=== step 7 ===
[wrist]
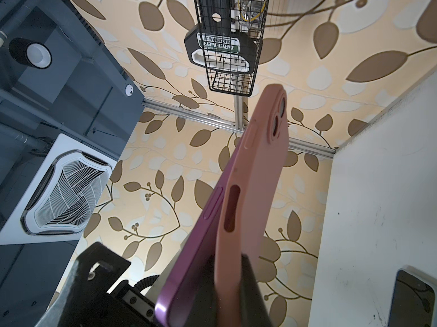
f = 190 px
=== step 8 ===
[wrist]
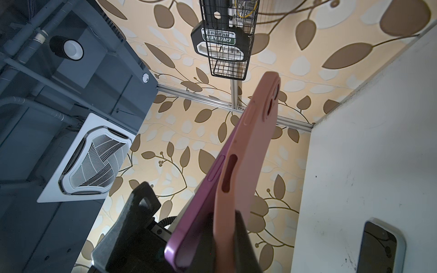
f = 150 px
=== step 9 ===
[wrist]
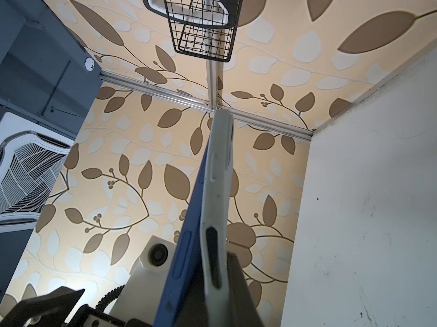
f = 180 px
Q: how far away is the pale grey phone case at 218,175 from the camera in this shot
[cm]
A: around 8.0 cm
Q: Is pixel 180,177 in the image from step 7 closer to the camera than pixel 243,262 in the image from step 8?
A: no
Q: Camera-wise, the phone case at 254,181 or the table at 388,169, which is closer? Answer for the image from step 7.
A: the phone case
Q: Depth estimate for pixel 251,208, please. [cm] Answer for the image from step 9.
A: around 73.1 cm
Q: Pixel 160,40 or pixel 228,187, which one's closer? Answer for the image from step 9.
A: pixel 228,187
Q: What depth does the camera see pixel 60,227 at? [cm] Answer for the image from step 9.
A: around 69.2 cm
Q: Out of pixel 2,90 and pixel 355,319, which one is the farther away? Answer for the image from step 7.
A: pixel 2,90
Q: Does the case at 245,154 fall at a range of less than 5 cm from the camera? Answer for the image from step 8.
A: no
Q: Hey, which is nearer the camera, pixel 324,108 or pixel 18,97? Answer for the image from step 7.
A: pixel 324,108
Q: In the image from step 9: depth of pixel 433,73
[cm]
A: around 30.6 cm
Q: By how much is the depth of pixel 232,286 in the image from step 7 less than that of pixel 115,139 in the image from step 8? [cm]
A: 208.5 cm
